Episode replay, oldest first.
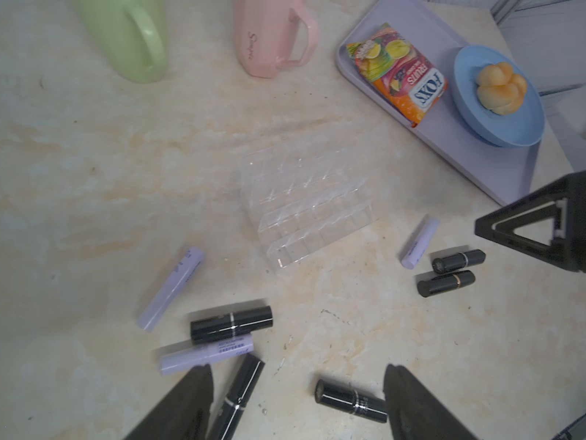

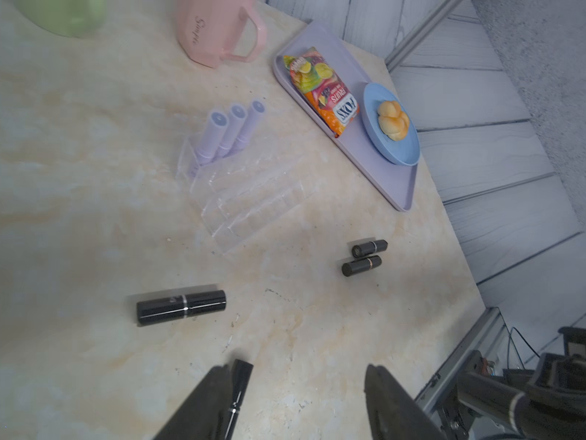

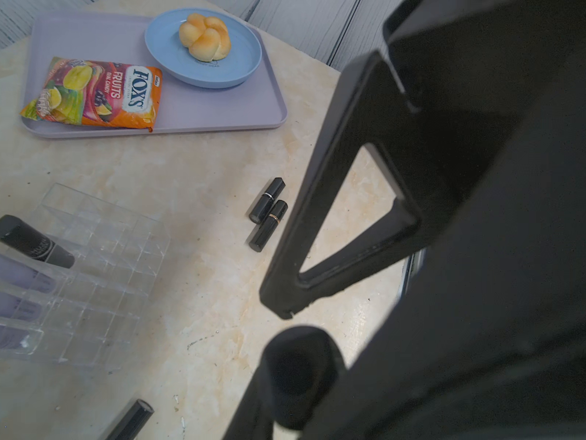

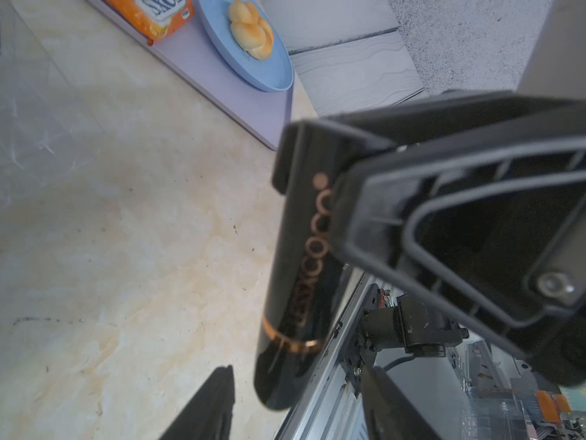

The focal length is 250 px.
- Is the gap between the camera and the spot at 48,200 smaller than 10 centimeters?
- no
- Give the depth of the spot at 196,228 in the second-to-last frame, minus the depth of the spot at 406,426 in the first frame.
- 24.9 centimeters
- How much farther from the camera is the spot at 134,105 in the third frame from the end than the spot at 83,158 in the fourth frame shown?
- 5.7 centimeters
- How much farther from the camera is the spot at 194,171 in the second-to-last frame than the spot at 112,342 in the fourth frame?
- 17.7 centimeters
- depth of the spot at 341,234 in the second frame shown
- roughly 39.1 centimeters
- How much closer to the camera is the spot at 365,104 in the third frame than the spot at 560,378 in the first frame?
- 25.9 centimeters
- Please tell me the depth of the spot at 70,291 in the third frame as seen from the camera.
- roughly 25.7 centimeters
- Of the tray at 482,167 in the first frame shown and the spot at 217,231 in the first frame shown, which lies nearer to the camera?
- the spot at 217,231 in the first frame shown
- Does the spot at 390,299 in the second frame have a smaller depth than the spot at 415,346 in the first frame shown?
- no
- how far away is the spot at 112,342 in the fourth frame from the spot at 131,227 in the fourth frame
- roughly 9.0 centimeters
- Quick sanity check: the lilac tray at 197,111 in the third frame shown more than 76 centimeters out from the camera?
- no
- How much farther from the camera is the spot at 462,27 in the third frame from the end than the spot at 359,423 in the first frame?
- 41.9 centimeters
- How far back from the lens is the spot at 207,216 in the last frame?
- roughly 28.2 centimeters
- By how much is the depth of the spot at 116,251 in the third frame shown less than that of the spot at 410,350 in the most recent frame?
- 6.8 centimeters
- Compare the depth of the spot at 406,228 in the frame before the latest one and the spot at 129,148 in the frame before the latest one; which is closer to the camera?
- the spot at 406,228 in the frame before the latest one
